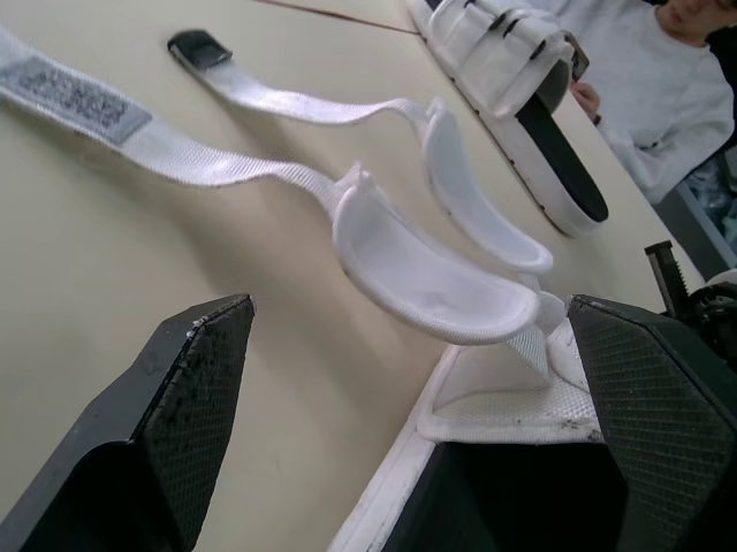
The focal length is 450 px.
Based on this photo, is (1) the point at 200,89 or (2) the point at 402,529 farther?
(1) the point at 200,89

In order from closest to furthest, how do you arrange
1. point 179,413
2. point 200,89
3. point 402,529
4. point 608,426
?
point 179,413 → point 608,426 → point 402,529 → point 200,89

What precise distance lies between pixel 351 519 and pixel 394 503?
0.043ft

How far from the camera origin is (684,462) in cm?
6.3

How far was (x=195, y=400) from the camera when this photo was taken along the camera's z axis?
2.68 inches

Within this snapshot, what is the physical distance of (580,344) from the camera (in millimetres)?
96

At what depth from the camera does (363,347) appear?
0.16m

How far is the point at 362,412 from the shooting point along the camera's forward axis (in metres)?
0.15

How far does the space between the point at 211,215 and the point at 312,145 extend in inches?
2.59

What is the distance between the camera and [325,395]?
14.3cm

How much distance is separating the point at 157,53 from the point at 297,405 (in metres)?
0.14

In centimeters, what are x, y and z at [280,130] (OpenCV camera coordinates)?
(-3.8, -6.1, 18.7)

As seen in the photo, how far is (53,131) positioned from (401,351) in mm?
133

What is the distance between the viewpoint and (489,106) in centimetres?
35.6

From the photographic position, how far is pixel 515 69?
34.3 centimetres

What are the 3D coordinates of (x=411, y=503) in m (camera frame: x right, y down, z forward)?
(0.012, 0.065, 0.131)

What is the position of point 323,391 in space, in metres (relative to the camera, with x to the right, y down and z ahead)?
(-0.015, 0.036, 0.143)

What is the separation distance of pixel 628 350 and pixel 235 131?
0.15 m

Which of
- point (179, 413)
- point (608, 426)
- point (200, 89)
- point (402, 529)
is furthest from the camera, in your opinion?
point (200, 89)

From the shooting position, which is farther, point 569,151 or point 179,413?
point 569,151

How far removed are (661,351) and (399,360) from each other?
111 mm

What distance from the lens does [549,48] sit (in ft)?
1.07

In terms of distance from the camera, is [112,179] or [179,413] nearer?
[179,413]
